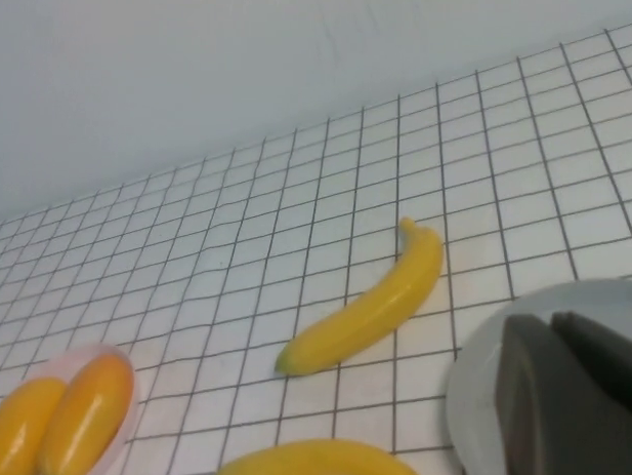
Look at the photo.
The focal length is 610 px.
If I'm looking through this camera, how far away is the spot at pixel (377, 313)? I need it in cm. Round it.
49 centimetres
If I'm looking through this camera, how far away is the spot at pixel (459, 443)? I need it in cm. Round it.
40 centimetres
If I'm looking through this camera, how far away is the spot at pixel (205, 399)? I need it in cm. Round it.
54 centimetres
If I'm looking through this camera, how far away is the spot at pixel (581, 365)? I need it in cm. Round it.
10 centimetres
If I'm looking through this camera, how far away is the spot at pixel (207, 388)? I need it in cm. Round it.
55 centimetres
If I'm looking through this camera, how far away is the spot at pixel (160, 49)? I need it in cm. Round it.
75 centimetres
